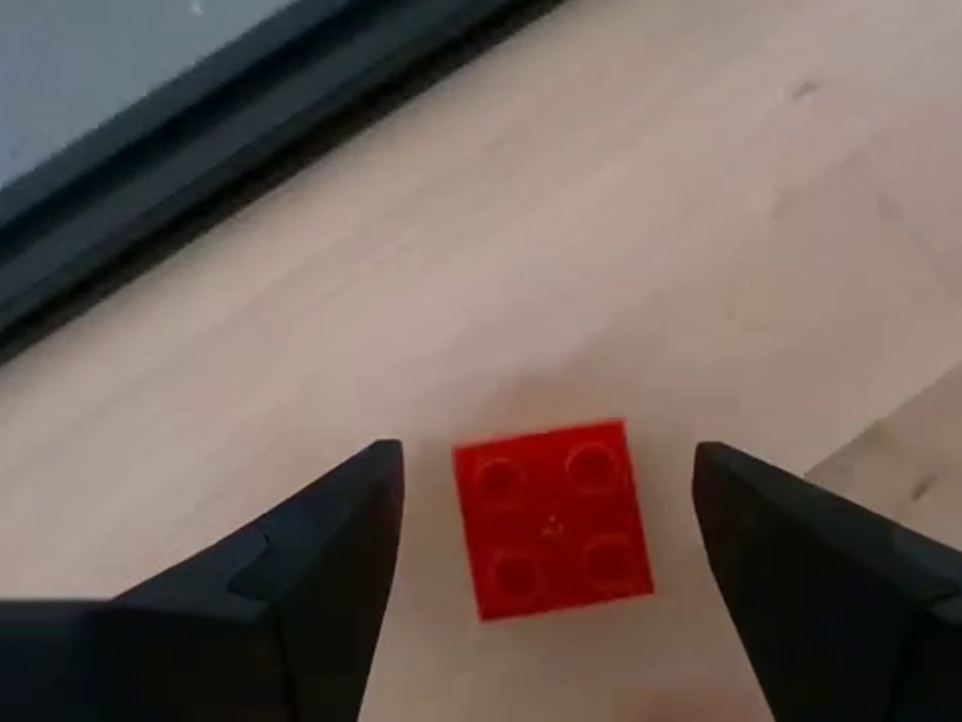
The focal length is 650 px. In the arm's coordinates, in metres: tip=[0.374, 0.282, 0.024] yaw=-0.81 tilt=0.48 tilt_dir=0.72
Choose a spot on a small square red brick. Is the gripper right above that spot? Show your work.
Small square red brick: at (554, 520)
Spot straight below the gripper: (547, 480)
Offset right in the picture ≈ 0.002 m
Offset up in the picture ≈ -0.007 m
Picture right, in the arm's axes = (cos(yaw), sin(yaw)) = (cos(-0.81), sin(-0.81)) = (0.689, -0.724)
Picture up, in the arm's axes = (-sin(yaw), cos(yaw)) = (0.724, 0.689)
Move = offset right × picture right + offset up × picture up = 0.002 × (0.689, -0.724) + (-0.007) × (0.724, 0.689) = (-0.004, -0.006) m
Goal = tip + move = (0.374, 0.282) + (-0.004, -0.006) = (0.370, 0.276) m
Distance to move = √((-0.004)² + (-0.006)²) = 0.007 m
Lined up (within 0.02 m)? 0.007 < 0.02, so yes
